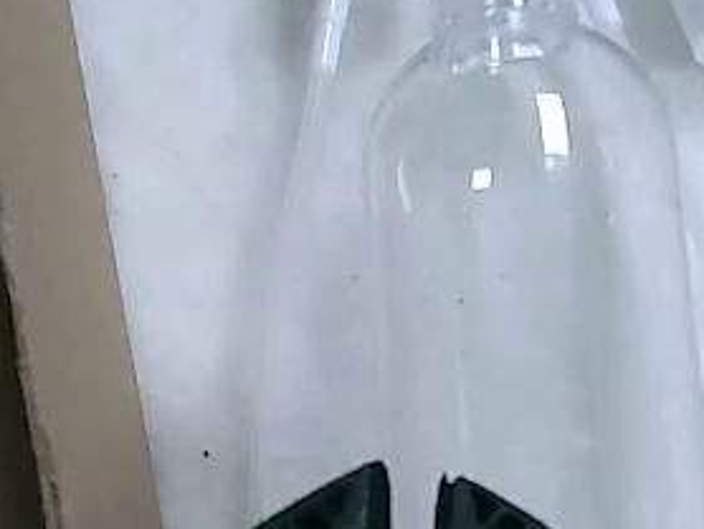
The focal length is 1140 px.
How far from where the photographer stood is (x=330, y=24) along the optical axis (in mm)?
189

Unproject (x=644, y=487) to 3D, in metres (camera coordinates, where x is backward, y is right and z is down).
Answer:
(-0.166, 0.044, 0.033)

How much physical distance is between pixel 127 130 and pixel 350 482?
0.270ft

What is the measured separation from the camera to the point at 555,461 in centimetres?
16.9

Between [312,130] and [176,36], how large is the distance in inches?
1.09

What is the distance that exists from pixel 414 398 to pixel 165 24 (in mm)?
74

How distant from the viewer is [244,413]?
0.588 ft

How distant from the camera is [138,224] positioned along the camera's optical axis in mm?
188

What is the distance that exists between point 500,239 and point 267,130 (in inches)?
1.66

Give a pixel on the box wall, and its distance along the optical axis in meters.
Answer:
[51, 365], 0.134 meters

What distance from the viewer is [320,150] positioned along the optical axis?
0.19m

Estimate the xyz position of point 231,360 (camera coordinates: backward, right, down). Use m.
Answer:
(-0.181, -0.019, 0.015)

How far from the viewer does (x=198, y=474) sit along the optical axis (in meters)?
0.18

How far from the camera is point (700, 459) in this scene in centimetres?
16.7

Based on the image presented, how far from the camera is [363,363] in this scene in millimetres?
179

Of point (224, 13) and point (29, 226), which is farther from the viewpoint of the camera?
point (224, 13)
